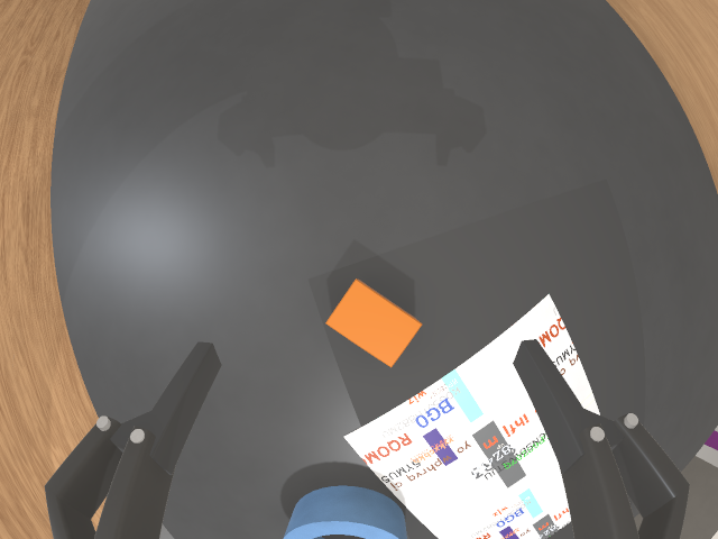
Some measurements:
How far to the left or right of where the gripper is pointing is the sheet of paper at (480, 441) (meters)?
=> 0.102 meters right.
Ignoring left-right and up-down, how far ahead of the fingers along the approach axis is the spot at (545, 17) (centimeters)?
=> About 28.3 centimeters.
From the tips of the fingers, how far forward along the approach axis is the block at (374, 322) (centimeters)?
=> That'd be 8.1 centimeters.
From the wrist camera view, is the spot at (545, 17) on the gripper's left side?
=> nope
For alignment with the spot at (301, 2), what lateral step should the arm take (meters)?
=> Maybe 0.075 meters left.
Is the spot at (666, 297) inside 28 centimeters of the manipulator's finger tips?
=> nope
